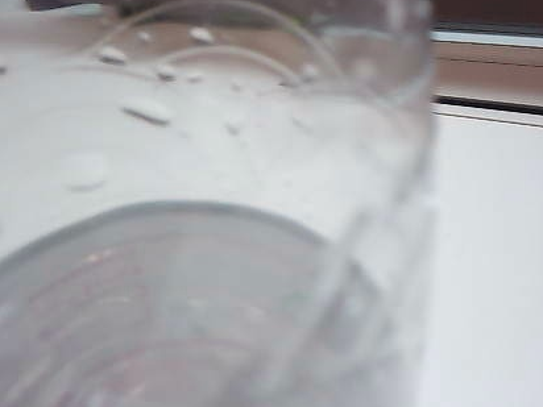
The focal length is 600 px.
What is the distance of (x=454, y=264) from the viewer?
0.936ft

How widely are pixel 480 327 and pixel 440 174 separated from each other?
0.431ft

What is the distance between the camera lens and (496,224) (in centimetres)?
31.0

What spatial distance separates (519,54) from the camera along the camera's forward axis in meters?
0.518

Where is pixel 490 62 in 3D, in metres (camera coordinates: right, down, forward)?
(0.183, -0.118, 0.511)

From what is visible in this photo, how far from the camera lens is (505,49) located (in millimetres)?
530

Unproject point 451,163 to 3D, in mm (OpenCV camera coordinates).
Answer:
(110, -24, 370)

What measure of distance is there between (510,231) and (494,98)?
17.6 centimetres

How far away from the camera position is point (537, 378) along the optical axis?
0.732 ft

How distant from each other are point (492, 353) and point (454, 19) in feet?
1.324

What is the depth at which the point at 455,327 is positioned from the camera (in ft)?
0.819

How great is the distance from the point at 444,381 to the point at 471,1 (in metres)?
0.416

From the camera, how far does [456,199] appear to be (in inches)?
13.14

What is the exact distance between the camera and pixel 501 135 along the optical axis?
0.395m

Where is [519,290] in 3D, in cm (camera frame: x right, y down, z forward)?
(10.9, 3.8, 26.6)

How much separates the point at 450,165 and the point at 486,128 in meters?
0.059

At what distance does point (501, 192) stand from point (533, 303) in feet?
0.308

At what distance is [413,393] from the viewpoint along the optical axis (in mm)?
222
